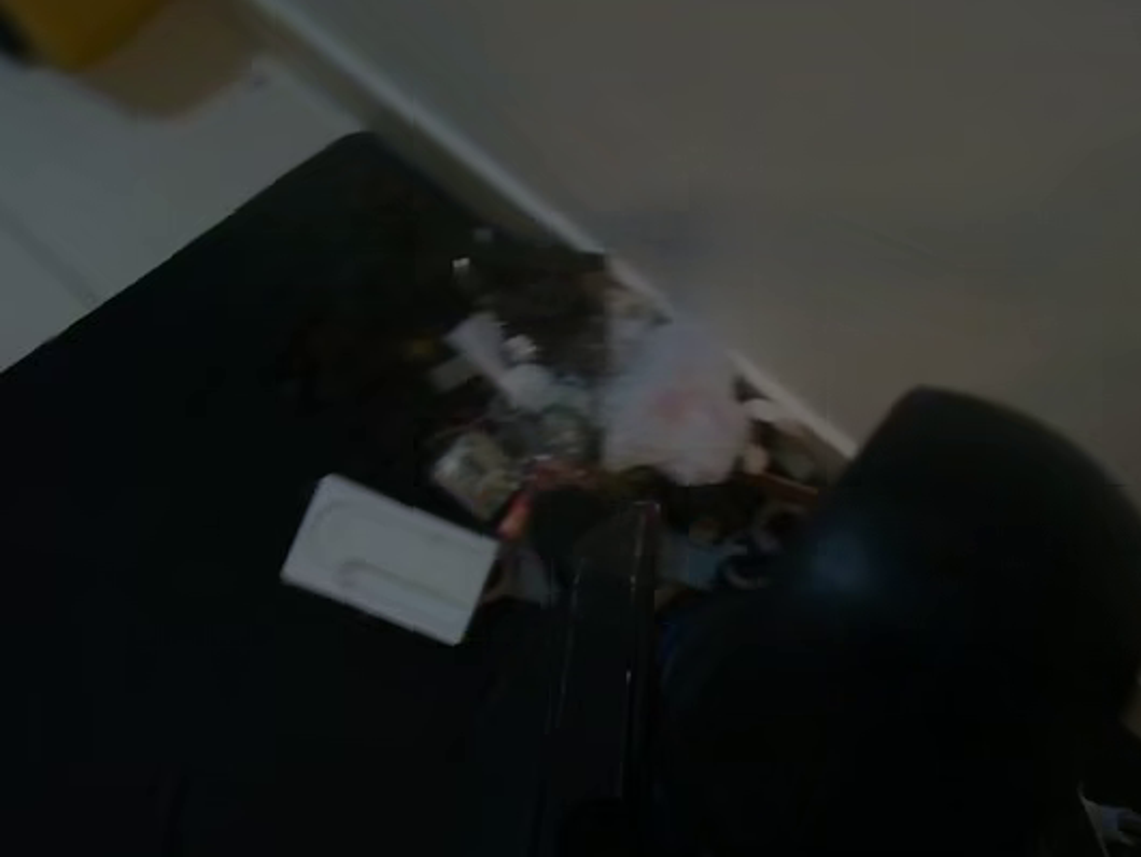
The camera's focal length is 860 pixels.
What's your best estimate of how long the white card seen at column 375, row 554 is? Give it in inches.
6.2 inches.
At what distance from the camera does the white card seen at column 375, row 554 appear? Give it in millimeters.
706 millimeters.
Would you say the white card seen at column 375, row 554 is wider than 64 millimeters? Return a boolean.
True
